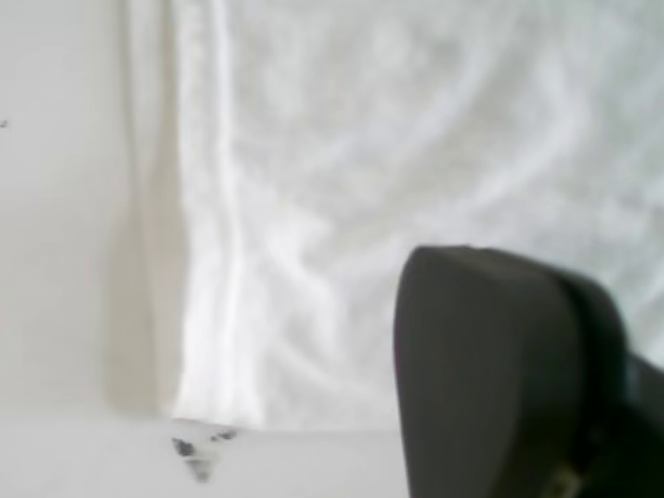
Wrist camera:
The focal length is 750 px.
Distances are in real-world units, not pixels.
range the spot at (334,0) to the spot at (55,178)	110 mm
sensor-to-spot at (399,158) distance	243 mm
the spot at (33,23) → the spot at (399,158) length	126 mm
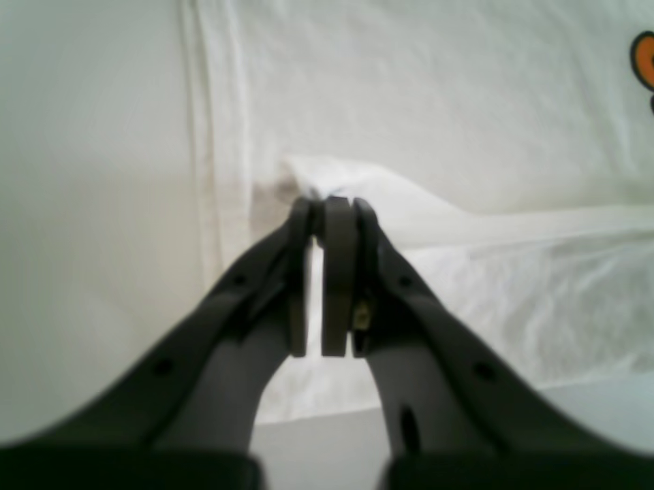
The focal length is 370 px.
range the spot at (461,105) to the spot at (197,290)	167 mm
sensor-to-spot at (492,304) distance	170 mm
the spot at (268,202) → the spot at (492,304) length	115 mm
